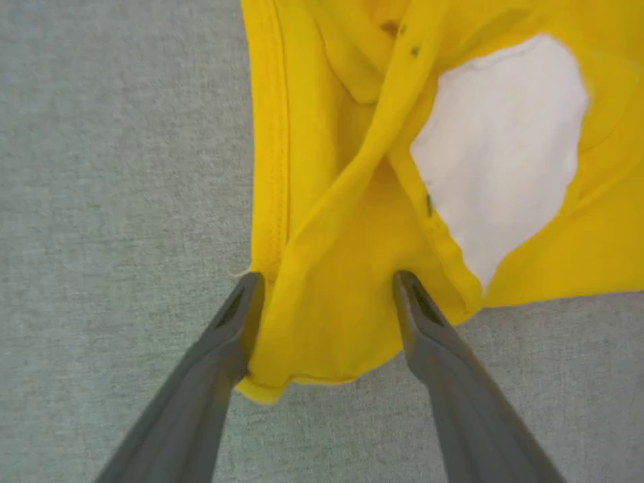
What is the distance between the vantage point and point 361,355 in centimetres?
11.4

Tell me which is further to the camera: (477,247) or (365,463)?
(365,463)

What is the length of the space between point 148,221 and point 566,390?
17.3cm

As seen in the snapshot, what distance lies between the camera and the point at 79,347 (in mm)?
108

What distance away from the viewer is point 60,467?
0.107m

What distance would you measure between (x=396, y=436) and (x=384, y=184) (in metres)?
0.094

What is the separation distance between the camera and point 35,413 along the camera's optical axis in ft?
0.348

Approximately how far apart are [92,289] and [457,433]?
0.367 ft

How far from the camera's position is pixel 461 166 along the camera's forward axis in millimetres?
97

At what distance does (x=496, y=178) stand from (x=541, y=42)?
0.149 feet

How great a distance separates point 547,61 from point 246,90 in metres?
0.100

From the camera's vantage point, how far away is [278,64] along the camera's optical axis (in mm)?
110

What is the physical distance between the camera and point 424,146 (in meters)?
0.096

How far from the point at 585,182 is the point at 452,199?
0.063m

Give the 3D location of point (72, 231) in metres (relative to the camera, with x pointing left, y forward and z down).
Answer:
(0.081, 0.109, -0.003)

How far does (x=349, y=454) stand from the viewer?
0.398 ft

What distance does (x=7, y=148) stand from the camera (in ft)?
0.363

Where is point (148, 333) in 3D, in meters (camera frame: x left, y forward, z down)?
(0.056, 0.110, 0.030)

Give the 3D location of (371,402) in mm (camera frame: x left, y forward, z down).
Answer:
(-18, 121, 60)
